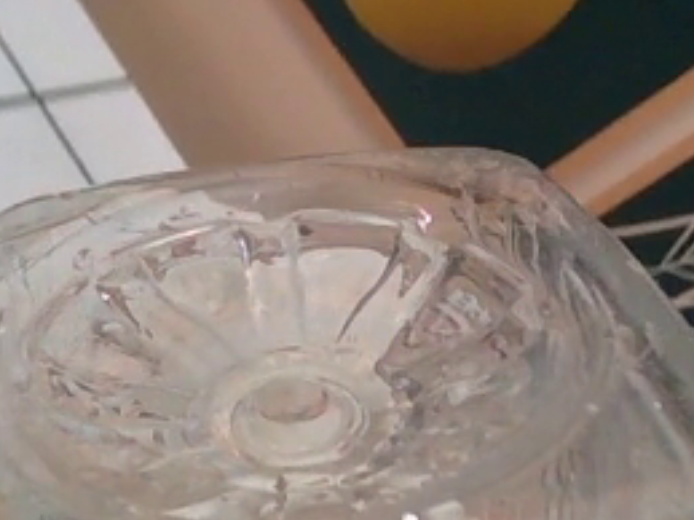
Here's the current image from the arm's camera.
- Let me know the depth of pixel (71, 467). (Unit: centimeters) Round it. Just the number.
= 8
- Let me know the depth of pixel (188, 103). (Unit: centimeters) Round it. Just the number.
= 75
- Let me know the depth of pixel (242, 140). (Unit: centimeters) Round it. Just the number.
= 74
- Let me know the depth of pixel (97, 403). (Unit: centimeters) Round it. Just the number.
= 8
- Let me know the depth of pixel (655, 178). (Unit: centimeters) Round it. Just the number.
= 64
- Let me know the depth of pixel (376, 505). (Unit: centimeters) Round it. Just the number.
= 7
